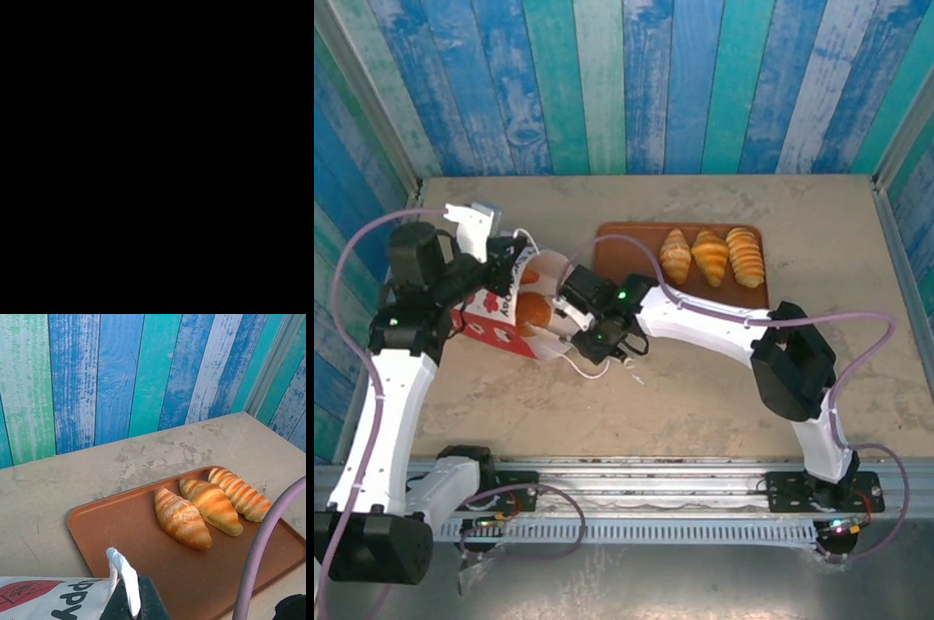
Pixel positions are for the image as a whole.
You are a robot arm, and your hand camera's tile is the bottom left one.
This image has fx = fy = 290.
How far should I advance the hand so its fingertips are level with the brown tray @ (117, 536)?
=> 32.8 centimetres
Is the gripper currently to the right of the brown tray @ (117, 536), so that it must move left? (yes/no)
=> Yes
